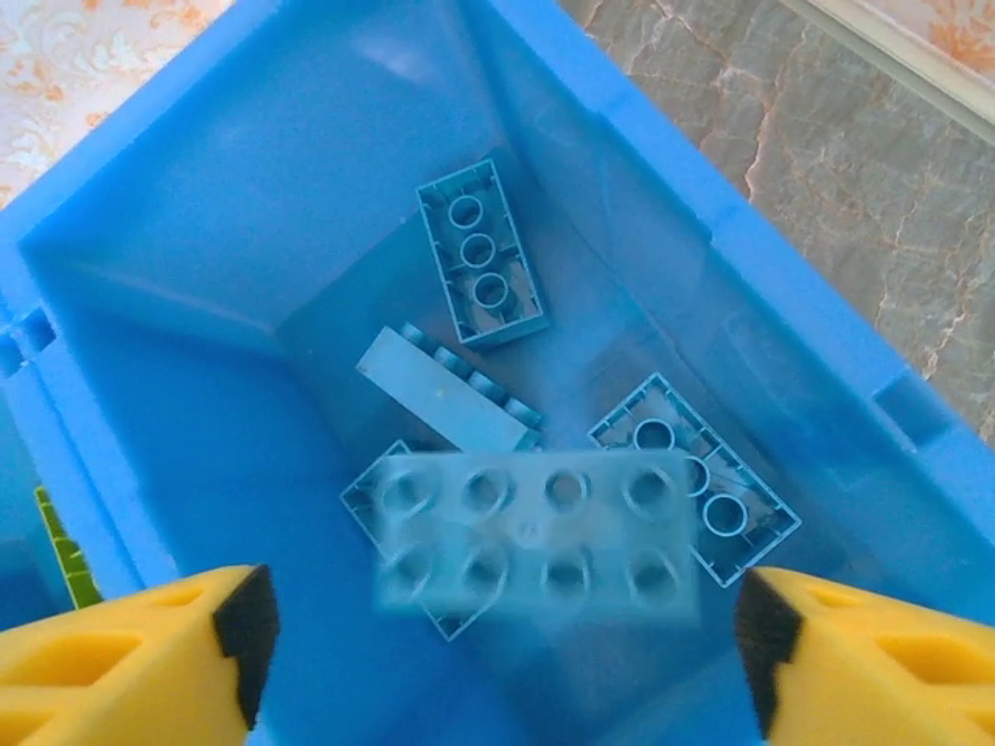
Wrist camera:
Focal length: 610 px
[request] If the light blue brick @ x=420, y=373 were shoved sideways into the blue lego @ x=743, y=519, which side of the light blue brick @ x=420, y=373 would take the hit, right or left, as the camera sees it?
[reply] right
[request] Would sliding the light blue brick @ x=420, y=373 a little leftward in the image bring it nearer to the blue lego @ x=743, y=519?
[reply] no
